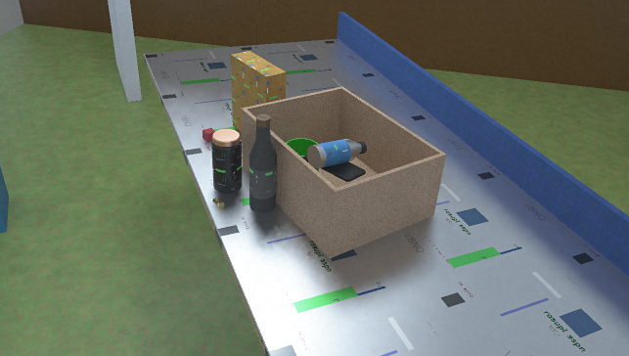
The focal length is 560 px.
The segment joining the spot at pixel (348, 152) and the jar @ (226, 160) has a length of 0.3 m.
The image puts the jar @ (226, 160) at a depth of 1.3 m.
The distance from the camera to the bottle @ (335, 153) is 1.2 m.
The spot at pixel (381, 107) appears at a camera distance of 1.8 m.
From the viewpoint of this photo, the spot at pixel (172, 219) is 2.5 m away.
